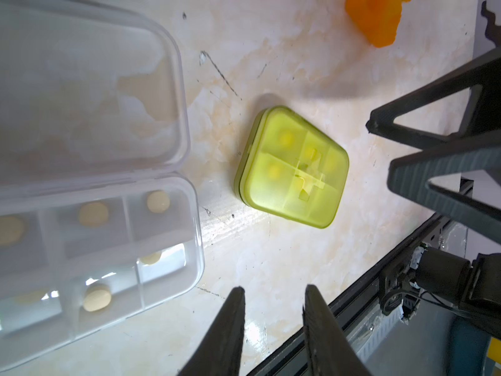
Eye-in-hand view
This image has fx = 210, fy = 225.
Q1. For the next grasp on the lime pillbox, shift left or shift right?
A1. right

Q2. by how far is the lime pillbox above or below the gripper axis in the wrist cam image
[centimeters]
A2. 3.0 cm up

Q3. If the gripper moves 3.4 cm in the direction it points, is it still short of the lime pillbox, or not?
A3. yes

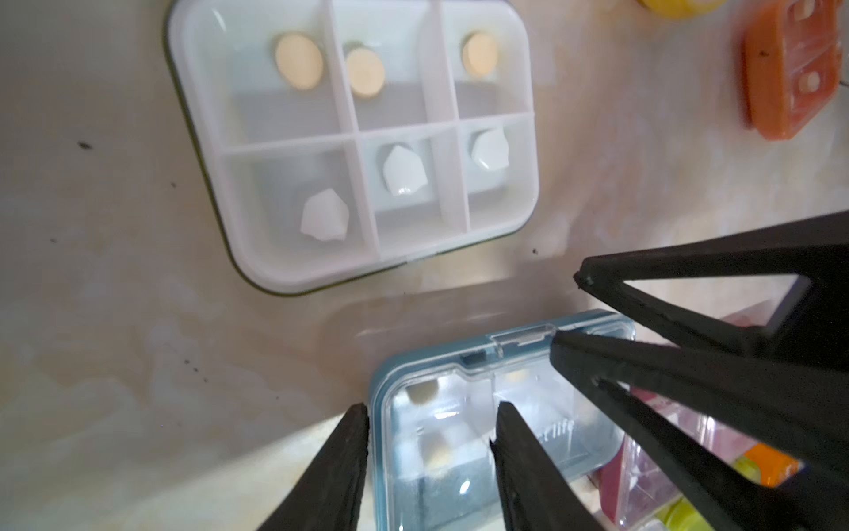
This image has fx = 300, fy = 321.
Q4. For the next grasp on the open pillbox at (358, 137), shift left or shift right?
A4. left

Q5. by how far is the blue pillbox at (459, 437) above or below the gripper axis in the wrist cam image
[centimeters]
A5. 1.7 cm down

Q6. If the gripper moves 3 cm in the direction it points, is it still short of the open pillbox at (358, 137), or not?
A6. no

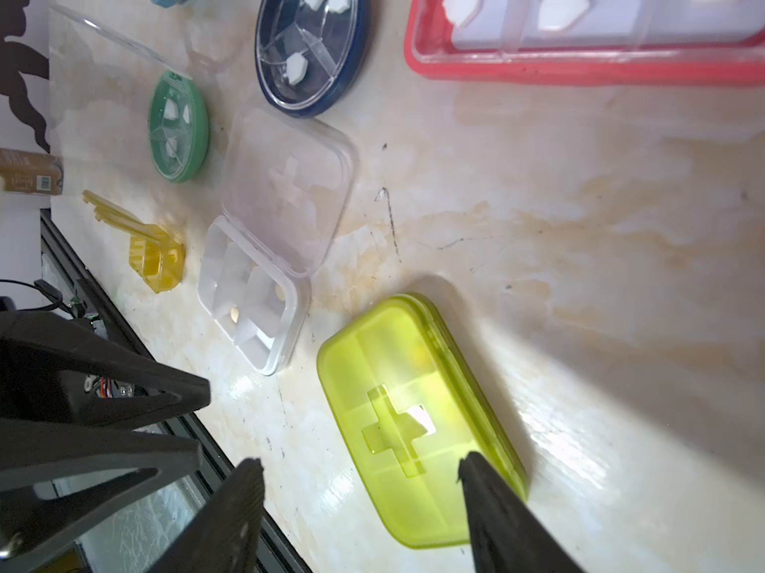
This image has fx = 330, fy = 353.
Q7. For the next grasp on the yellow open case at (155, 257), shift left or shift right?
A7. left

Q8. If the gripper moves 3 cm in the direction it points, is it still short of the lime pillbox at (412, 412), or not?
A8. yes

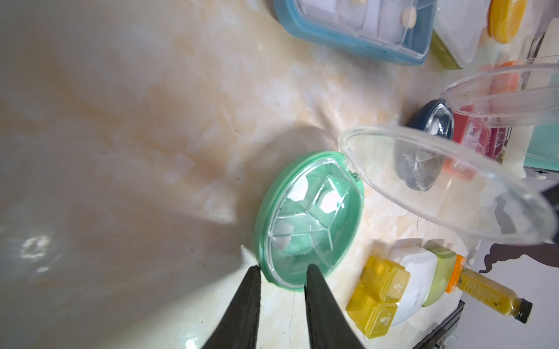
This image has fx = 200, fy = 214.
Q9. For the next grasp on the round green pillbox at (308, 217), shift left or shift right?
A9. right

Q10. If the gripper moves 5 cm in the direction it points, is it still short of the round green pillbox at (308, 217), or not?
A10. no

